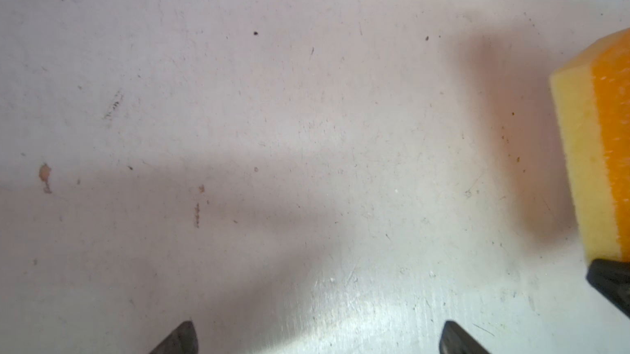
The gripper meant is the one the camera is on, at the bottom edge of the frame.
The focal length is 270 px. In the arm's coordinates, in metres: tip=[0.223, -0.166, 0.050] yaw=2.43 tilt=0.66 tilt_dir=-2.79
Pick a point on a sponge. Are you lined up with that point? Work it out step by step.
Sponge: at (610, 85)
Where the gripper would land, going straight down: (283, 304)
Error right in the image: about 0.121 m
Error up in the image: about 0.090 m
Image right, in the arm's axes = (cos(yaw), sin(yaw)) = (cos(2.43), sin(2.43)) = (-0.757, 0.653)
Image up, in the arm's axes = (-sin(yaw), cos(yaw)) = (-0.653, -0.757)
Move = error right * image right + error up * image up = 0.121 * (-0.757, 0.653) + 0.090 * (-0.653, -0.757) = (-0.150, 0.011) m
Target = tip + move = (0.223, -0.166) + (-0.150, 0.011) = (0.073, -0.155) m
Distance to move = sqrt((-0.150)^2 + 0.011^2) = 0.150 m
Lined up (within 0.02 m)? 0.150 >= 0.02, so no
